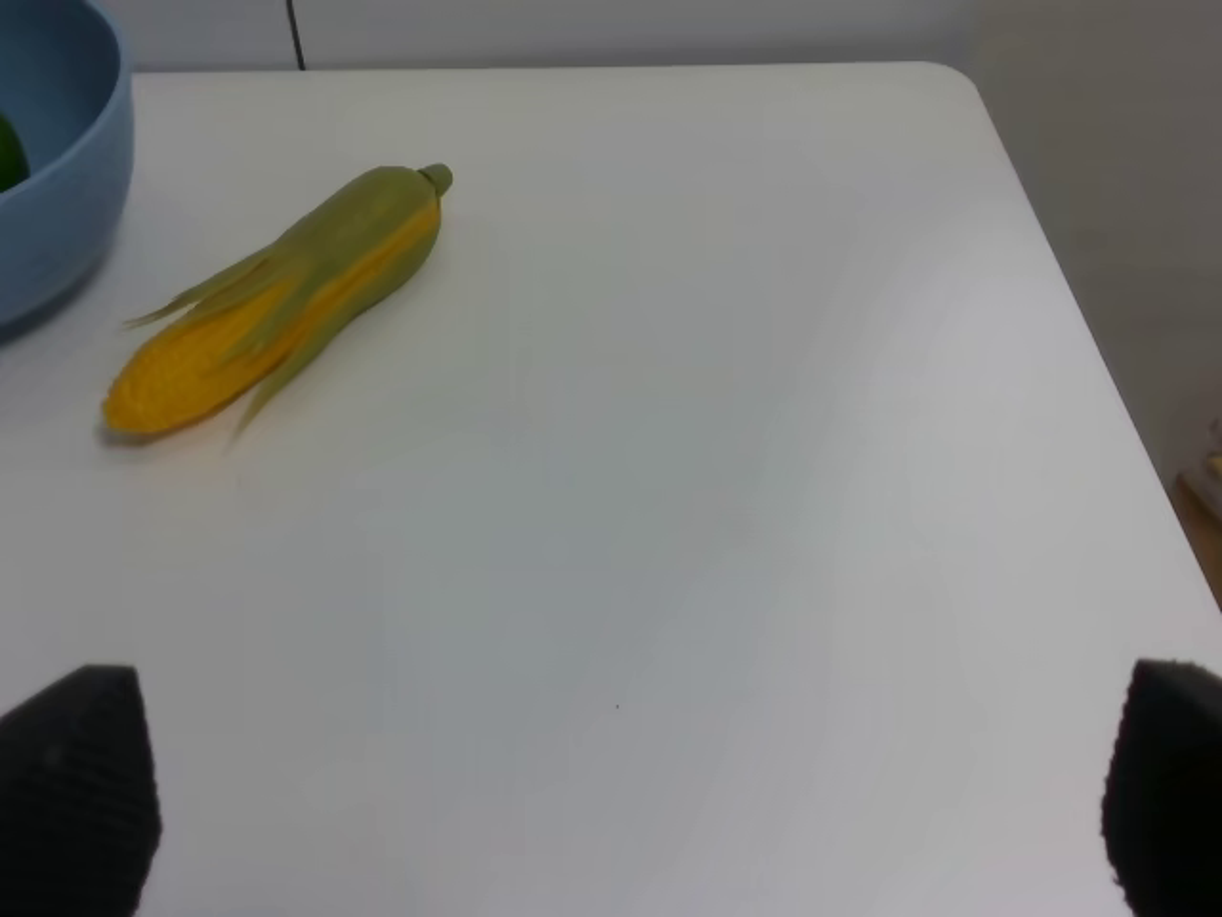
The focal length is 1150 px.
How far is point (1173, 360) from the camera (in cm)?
79.6
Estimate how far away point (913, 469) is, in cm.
45.8
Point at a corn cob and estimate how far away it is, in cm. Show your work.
Location: (270, 314)
Edge pixels: (107, 425), (439, 214)
Apparent size = √((439 - 107)² + (425 - 214)²) = 393 px
True size ≈ 17.1 cm
Distance from the camera = focal length × true size / apparent size = 1150 × 17.1 / 393 = 50.0 cm
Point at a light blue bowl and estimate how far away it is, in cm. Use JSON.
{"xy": [65, 65], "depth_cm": 52.9}
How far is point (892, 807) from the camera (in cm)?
36.7
